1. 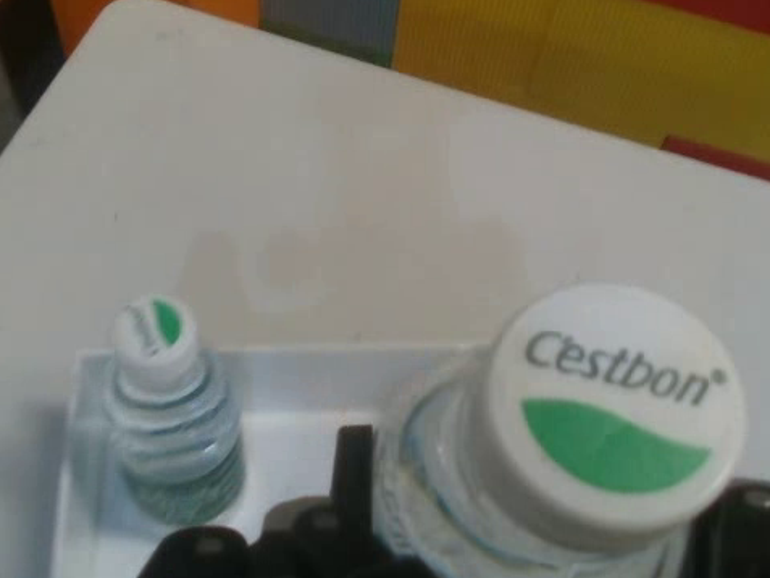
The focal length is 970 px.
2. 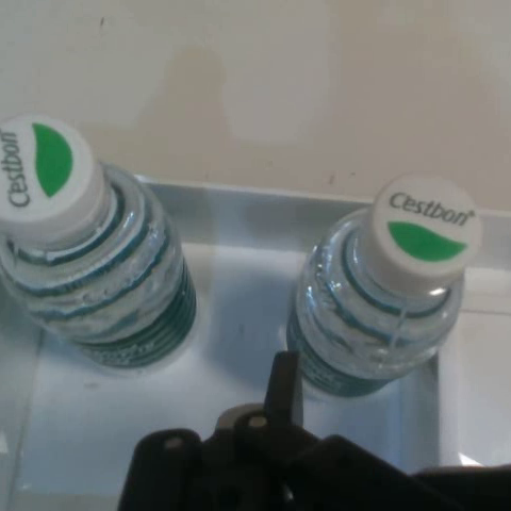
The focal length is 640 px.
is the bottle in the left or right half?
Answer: left
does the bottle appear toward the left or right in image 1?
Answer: left
